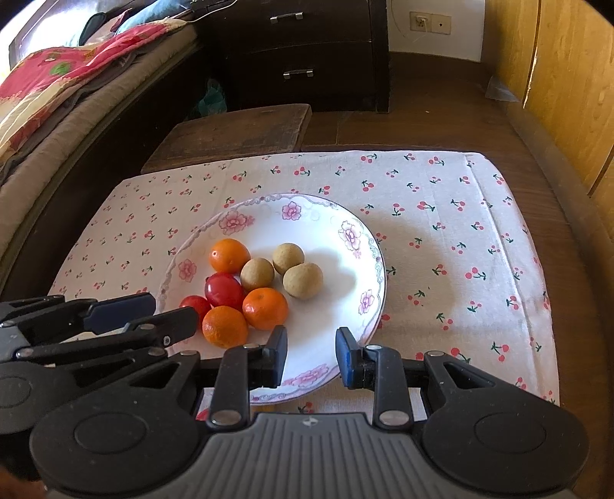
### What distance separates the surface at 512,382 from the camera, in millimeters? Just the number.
165

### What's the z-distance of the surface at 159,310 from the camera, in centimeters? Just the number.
22

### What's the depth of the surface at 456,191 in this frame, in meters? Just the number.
0.28

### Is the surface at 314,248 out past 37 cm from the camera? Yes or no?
no

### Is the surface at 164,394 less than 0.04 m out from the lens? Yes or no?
no

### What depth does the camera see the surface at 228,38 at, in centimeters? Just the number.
65

